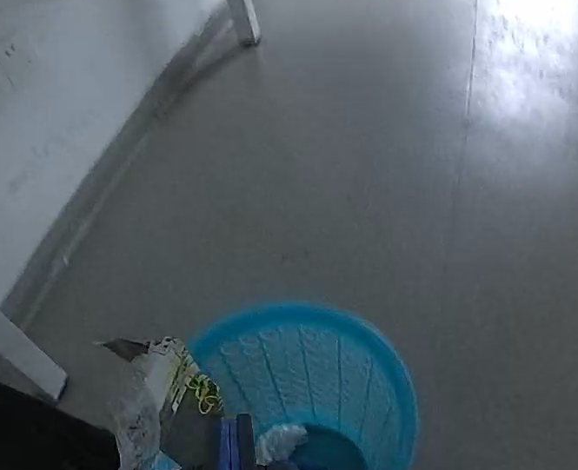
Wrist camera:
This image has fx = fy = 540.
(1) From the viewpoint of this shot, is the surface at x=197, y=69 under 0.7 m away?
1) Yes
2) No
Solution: 2)
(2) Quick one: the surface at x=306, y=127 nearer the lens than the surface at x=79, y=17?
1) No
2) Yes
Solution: 1)
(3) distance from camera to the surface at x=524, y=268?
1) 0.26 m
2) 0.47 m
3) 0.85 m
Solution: 3)
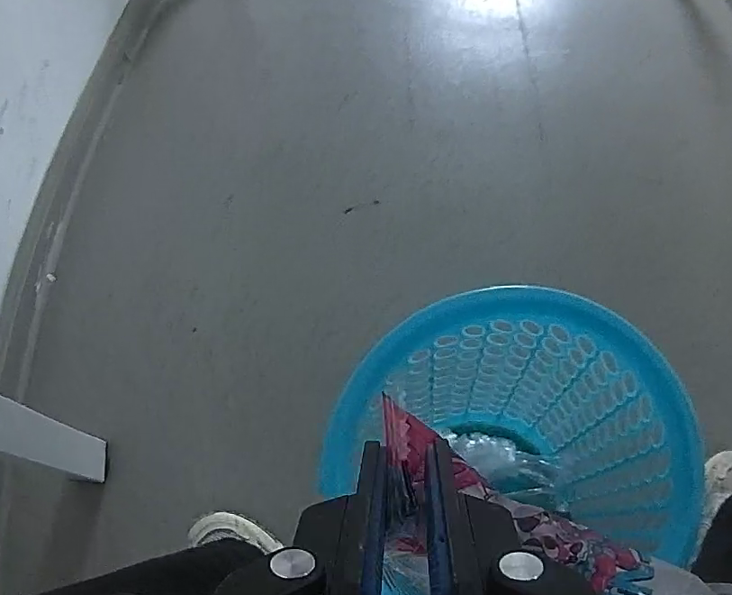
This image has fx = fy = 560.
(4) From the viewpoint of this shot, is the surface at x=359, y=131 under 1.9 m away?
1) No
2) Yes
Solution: 2)
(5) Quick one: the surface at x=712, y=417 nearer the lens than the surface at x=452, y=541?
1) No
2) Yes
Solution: 1)
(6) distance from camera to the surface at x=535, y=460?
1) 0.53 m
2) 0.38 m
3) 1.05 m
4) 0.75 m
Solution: 1)
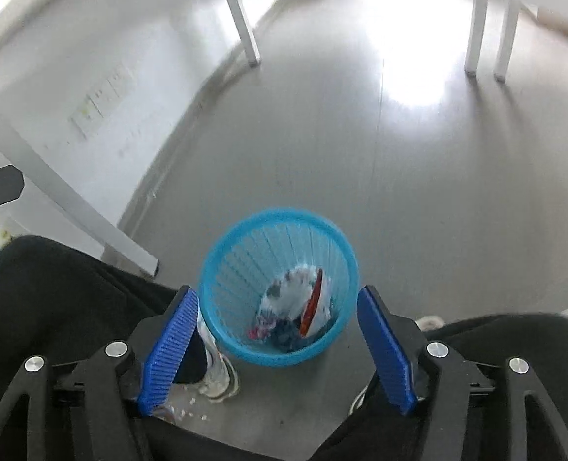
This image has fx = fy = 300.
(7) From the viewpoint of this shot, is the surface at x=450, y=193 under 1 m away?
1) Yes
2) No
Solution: 1)
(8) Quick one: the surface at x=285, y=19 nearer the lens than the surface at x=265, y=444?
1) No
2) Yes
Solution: 1)
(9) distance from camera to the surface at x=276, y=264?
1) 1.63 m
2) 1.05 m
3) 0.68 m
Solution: 3)
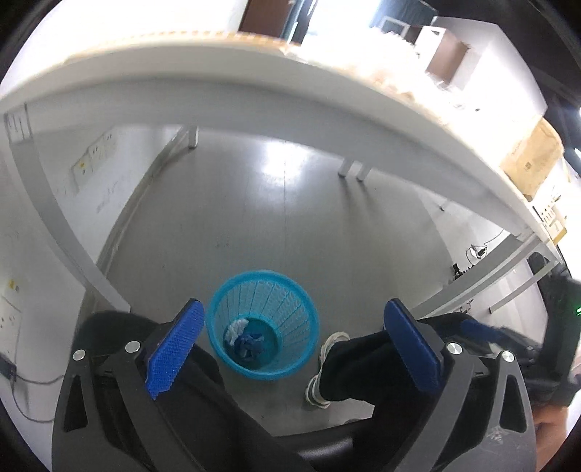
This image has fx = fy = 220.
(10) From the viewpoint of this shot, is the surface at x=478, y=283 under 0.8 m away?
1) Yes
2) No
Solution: 1)
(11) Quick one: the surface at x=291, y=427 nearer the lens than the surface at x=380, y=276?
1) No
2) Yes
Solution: 2)
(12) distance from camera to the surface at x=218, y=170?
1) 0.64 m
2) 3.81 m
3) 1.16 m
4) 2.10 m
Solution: 3)
